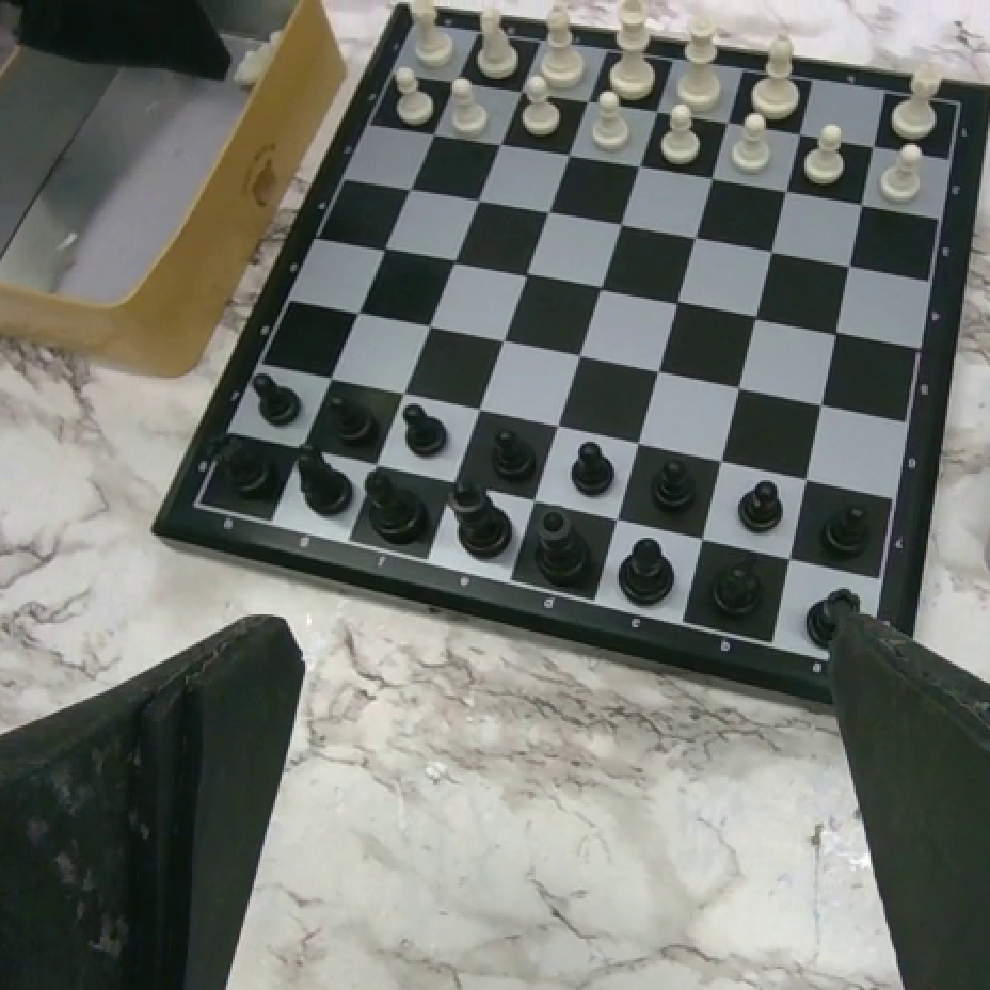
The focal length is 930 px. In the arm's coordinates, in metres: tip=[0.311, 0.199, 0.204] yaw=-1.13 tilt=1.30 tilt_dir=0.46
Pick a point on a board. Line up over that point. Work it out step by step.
Board: pixel (696, 314)
Spot straight below the gripper: (614, 799)
Error right in the image ≈ 0.037 m
Error up in the image ≈ 0.183 m
Image right, in the arm's axes = (cos(yaw), sin(yaw)) = (cos(-1.13), sin(-1.13)) = (0.427, -0.904)
Image up, in the arm's axes = (-sin(yaw), cos(yaw)) = (0.904, 0.427)
Move = error right · image right + error up · image up = 0.037 · (0.427, -0.904) + 0.183 · (0.904, 0.427) = (0.181, 0.045) m
Goal = tip + move = (0.311, 0.199) + (0.181, 0.045) = (0.492, 0.244) m
Length of the move = √(0.181² + 0.045²) = 0.187 m
Lined up already (within 0.02 m)? 0.187 ≥ 0.02, so no
